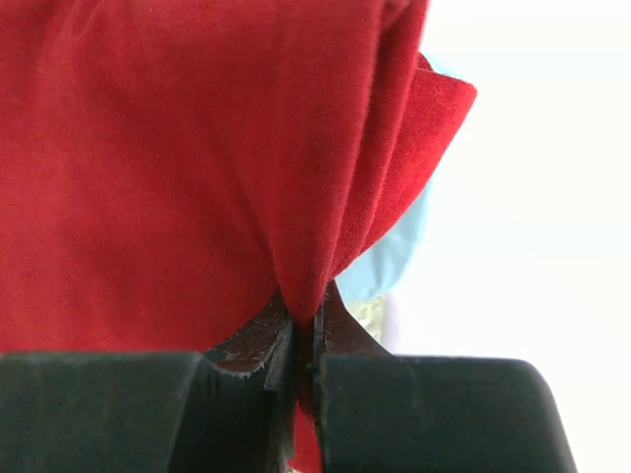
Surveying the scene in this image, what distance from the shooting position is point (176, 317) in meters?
0.16

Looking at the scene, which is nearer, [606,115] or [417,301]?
[606,115]

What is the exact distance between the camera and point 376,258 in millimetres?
350

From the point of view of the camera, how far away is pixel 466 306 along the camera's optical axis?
0.46 meters

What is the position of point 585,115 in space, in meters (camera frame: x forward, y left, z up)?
(0.340, -0.232, 0.106)

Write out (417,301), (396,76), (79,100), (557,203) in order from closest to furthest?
(396,76) → (79,100) → (557,203) → (417,301)

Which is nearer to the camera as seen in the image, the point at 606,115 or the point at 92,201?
the point at 92,201

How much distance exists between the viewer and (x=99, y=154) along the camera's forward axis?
15.9 centimetres

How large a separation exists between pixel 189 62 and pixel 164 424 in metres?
0.14

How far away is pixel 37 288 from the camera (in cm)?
16.9

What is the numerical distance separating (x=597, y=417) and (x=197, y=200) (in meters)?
0.44

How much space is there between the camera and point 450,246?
0.46 m

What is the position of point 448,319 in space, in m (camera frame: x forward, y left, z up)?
(0.482, -0.155, -0.106)

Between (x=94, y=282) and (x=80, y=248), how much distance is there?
1.5 centimetres

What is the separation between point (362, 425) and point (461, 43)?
0.46 meters

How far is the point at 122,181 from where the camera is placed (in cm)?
15.8

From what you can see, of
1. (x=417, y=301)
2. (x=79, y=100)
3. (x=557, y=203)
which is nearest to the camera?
(x=79, y=100)

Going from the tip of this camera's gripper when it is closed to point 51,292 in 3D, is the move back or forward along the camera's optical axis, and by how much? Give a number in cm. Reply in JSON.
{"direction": "forward", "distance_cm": 1.9}

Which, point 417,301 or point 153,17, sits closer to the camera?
point 153,17

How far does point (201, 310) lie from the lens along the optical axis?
16.0 cm

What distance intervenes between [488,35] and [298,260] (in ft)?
1.24

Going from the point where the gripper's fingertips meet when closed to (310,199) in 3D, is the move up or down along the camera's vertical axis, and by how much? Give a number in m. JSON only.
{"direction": "up", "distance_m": 0.029}

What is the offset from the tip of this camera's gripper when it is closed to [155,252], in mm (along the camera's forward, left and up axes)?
(11, 64, 11)

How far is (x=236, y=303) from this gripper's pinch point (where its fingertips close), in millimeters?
32

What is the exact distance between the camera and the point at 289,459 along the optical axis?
8.6 cm

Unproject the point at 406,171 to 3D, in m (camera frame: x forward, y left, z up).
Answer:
(0.152, -0.033, 0.025)

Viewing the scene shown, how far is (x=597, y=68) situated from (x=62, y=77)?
38.9 centimetres
